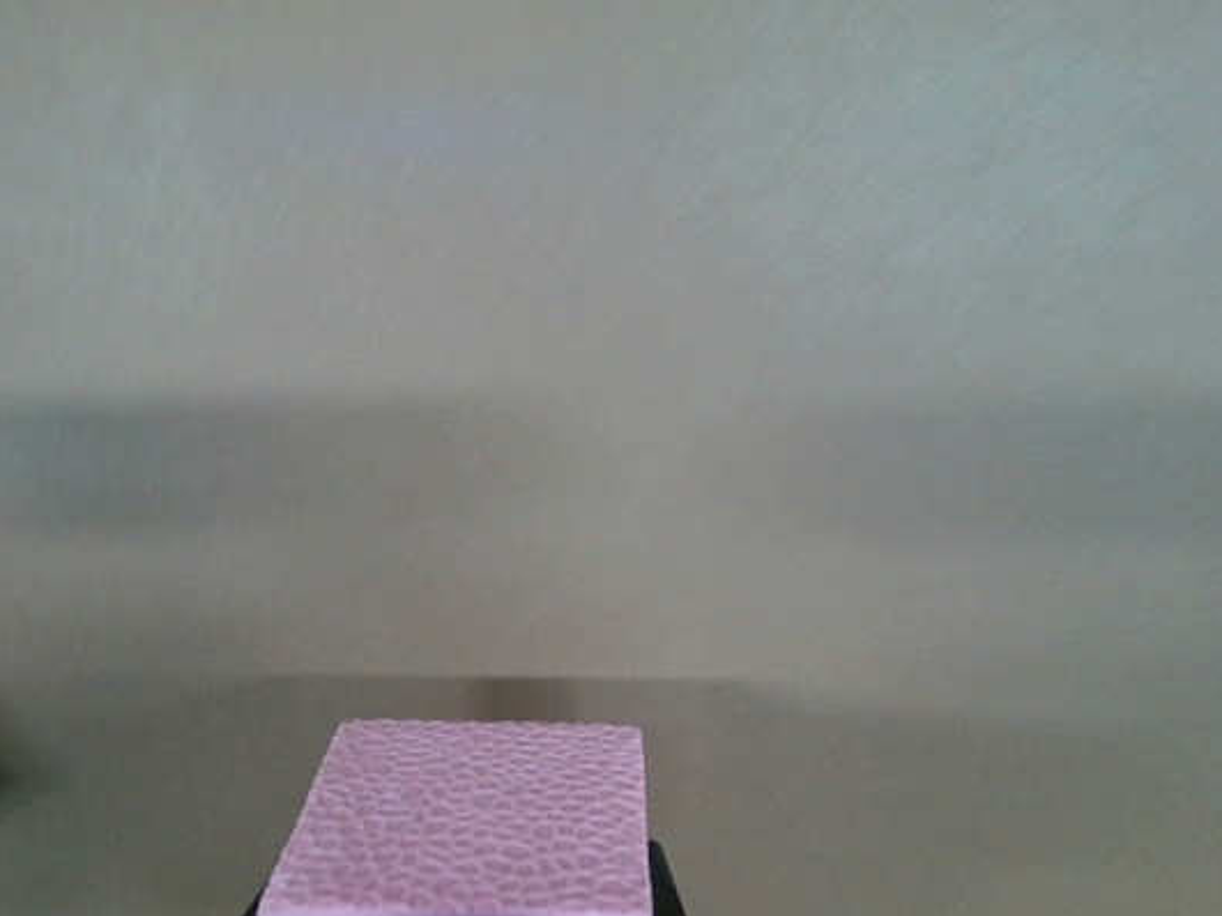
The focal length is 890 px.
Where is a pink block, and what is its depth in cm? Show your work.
Pixel: (454, 910)
Edges: (258, 912), (650, 912)
Span in the image = 650 - 258 = 392 px
True span ~ 5.3 cm
Distance = focal length * true span / span in the image = 890 * 5.3 / 392 = 12.0 cm
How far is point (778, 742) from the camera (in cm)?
22.1
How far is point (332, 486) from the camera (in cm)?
20.8
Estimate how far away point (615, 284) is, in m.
0.194
